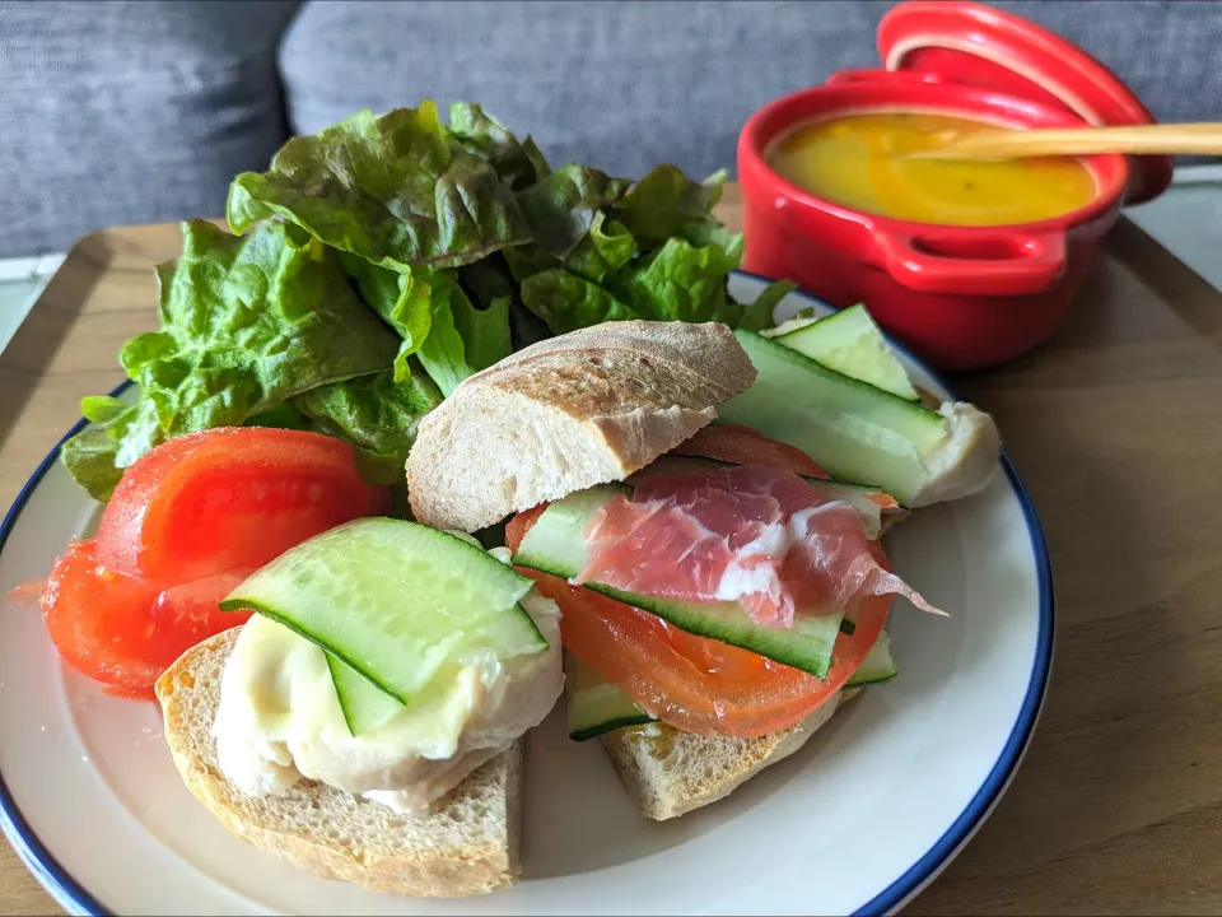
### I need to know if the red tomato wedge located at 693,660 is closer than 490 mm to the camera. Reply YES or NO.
YES

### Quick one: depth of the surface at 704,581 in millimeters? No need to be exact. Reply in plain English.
Maybe 280 mm.

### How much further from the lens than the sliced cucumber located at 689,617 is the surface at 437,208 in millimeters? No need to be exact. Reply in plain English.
Looks like 70 mm.

